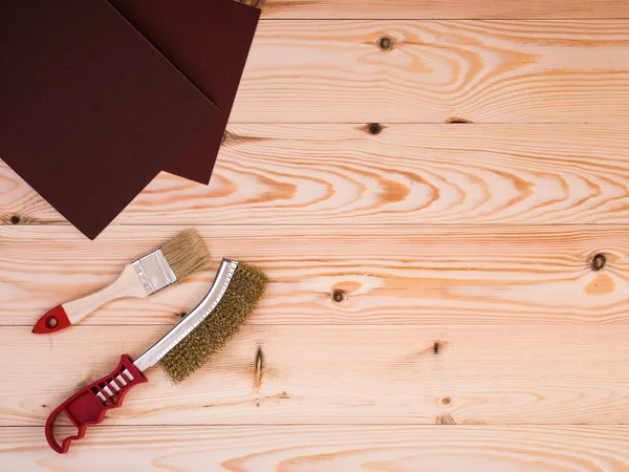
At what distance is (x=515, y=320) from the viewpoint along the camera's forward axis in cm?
87

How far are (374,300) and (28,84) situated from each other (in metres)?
0.57

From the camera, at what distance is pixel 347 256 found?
34.0 inches

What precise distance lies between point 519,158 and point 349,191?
25 centimetres

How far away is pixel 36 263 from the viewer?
857 mm

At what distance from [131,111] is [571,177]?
2.09ft

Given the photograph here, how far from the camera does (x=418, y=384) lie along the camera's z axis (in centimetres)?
87

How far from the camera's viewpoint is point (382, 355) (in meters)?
0.87

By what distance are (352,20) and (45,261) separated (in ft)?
1.85

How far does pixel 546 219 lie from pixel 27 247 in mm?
756

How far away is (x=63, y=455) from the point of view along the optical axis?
87 cm

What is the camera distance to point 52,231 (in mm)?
855

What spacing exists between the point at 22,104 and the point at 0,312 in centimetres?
30

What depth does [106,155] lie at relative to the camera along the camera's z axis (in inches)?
32.6

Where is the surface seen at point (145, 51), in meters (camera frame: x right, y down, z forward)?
(-0.23, -0.25, 0.81)

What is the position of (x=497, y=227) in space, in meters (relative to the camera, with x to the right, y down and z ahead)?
(0.27, -0.01, 0.86)

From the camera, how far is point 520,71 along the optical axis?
858mm

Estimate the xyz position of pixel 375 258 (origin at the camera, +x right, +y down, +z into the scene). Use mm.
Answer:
(90, 33, 863)
